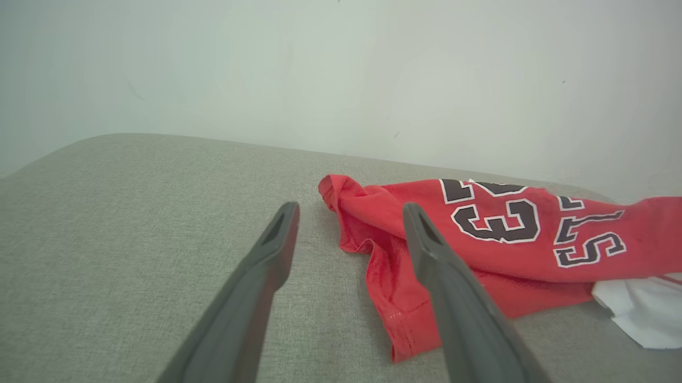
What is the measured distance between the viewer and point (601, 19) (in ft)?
1.752

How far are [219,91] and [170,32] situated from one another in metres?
0.130

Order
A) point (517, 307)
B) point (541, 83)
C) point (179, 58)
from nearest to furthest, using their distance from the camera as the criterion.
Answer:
1. point (517, 307)
2. point (179, 58)
3. point (541, 83)

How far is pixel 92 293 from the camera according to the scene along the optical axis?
174 millimetres

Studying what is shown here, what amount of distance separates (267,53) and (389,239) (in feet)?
1.576

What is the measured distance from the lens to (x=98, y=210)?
23.8 cm

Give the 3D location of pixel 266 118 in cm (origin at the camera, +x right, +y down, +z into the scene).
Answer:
(-16.8, -18.8, 57.9)

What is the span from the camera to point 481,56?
21.86 inches

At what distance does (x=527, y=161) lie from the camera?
70.6 centimetres

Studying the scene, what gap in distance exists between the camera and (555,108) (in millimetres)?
633

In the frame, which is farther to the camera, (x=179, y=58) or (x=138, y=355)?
(x=179, y=58)

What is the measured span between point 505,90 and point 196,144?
672 millimetres

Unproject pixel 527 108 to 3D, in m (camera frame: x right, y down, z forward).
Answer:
(0.467, -0.234, 0.627)

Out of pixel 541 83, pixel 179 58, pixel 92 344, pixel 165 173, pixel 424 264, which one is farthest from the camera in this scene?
pixel 541 83

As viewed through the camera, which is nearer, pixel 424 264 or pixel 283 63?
pixel 424 264

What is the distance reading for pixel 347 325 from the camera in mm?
187

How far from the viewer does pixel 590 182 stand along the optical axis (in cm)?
76.4

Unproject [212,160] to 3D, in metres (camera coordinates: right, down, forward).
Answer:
(-0.176, -0.057, 0.351)

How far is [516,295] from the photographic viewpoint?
0.690 feet

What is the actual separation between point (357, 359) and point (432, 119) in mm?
582

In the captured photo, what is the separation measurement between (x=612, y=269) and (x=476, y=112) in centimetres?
50.1

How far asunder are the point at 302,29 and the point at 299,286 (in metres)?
0.506

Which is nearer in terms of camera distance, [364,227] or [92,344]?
[92,344]
